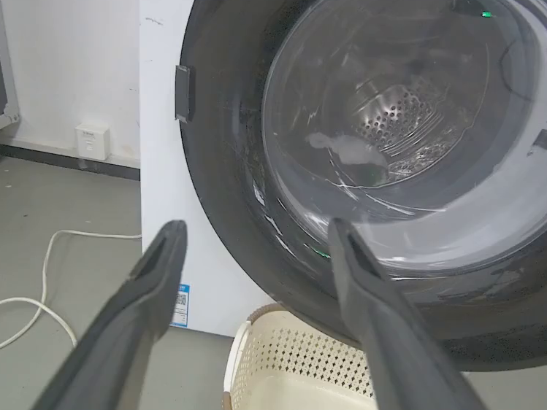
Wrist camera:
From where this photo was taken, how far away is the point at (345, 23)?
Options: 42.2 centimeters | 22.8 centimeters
42.2 centimeters
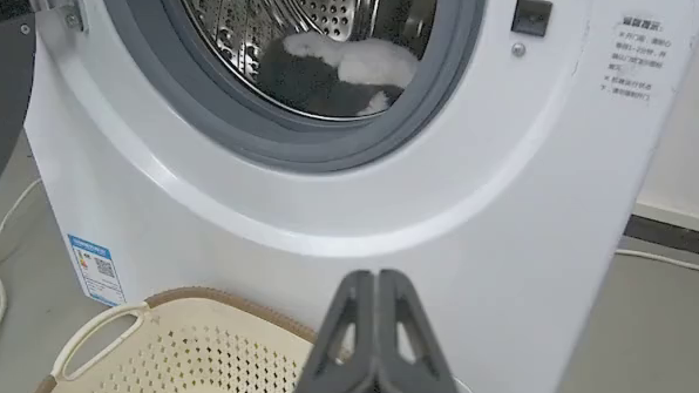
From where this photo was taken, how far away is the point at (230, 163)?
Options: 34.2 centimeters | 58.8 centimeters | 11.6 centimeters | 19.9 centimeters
58.8 centimeters
